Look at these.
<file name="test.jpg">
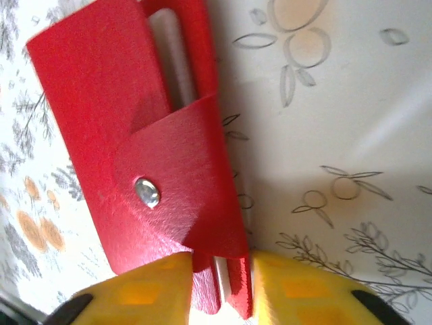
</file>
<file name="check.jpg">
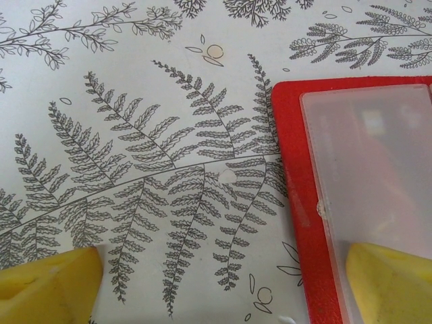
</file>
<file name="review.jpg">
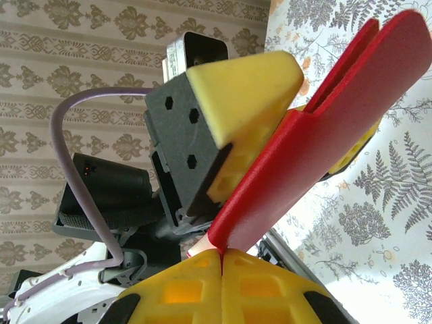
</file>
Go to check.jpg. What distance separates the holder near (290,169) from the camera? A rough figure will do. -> About 4in.
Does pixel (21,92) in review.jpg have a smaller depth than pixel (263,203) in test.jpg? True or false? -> False.
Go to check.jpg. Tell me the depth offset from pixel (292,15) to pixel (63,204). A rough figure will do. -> About -1in.
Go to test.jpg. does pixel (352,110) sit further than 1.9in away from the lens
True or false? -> True.
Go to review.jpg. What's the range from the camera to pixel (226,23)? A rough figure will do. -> About 25in.
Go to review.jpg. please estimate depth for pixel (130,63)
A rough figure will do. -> About 24in.
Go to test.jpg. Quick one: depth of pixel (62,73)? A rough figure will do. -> About 4in.
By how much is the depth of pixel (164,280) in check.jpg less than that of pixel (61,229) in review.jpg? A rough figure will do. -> 4in.
